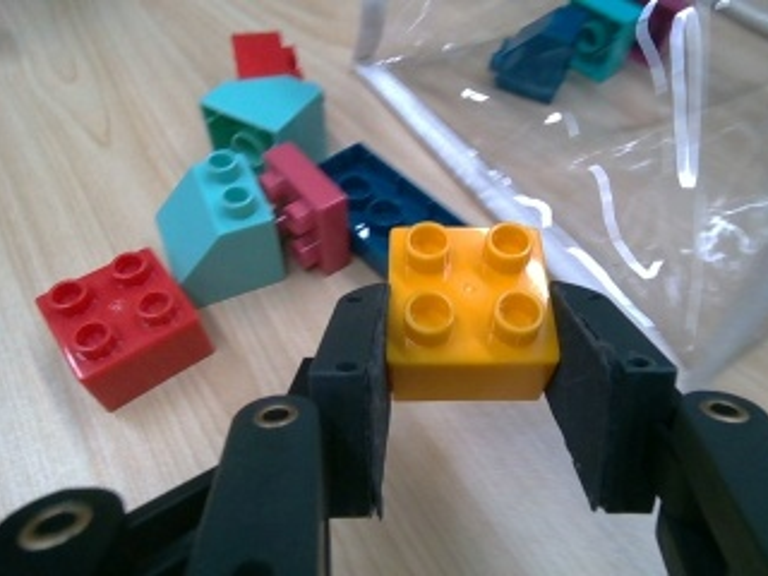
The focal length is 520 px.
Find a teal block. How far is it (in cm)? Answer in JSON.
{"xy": [217, 234], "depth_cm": 14.5}
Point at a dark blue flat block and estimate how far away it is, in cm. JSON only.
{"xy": [385, 202], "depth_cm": 18.0}
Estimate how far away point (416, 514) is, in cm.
13.3
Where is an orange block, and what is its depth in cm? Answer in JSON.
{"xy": [471, 315], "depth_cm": 9.8}
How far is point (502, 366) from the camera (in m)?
0.093
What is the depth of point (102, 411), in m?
0.141
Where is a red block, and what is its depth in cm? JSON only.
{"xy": [123, 327], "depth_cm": 13.5}
